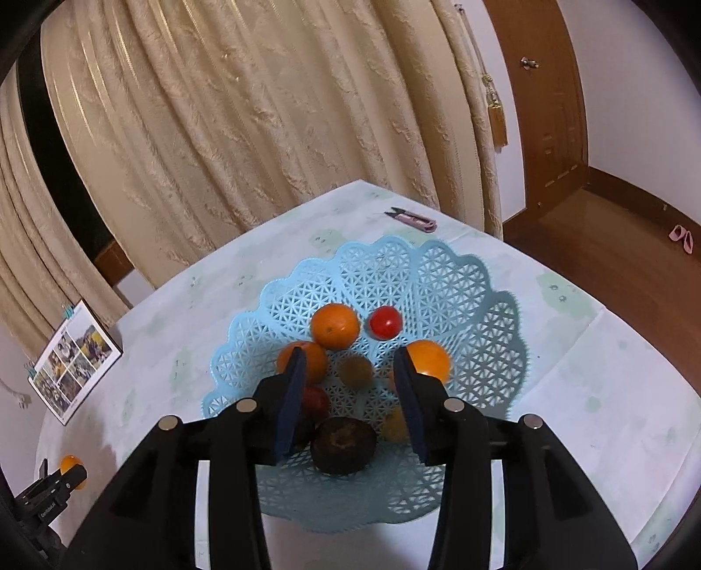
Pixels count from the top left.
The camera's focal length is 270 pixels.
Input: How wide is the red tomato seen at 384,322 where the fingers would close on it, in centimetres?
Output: 3 centimetres
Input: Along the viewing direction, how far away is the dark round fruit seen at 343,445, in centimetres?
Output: 13 centimetres
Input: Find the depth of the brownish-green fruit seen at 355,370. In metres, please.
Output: 0.18 metres
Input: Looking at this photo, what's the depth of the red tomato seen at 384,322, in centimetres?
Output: 20 centimetres
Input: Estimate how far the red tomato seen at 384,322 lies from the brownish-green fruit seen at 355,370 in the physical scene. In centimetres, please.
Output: 4 centimetres
